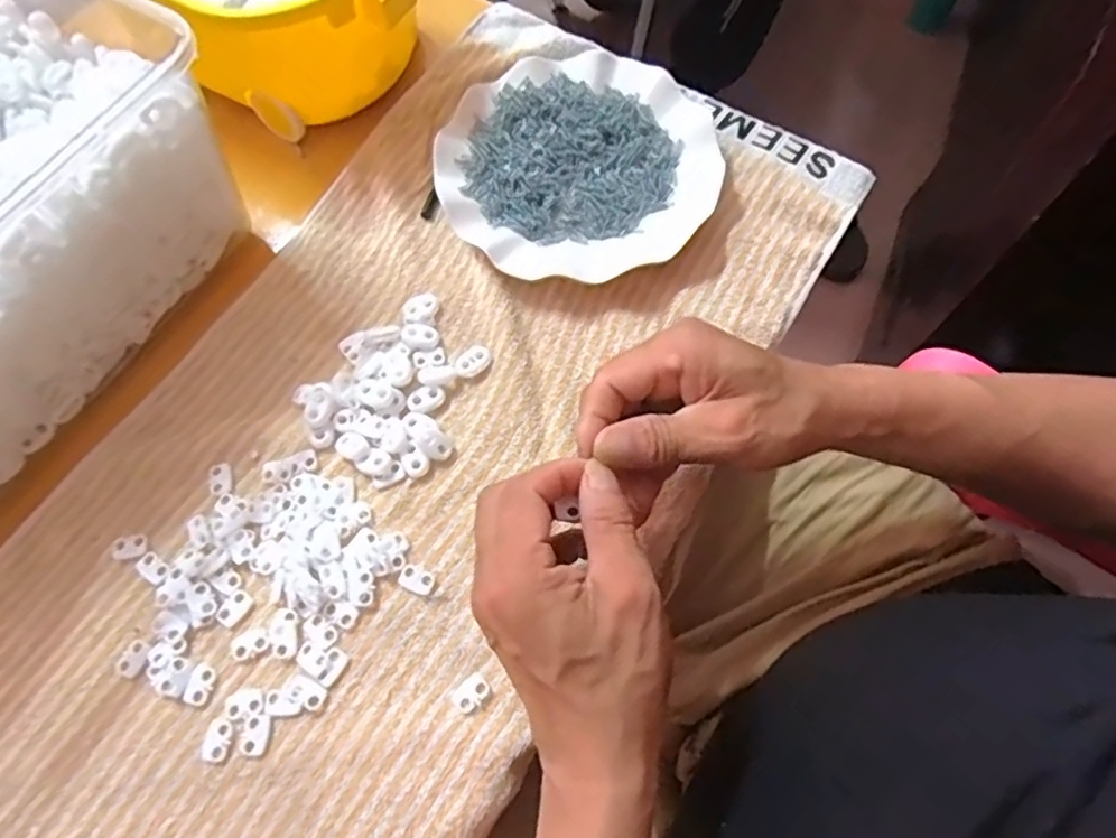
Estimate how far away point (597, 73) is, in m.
0.45
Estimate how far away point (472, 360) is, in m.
0.41
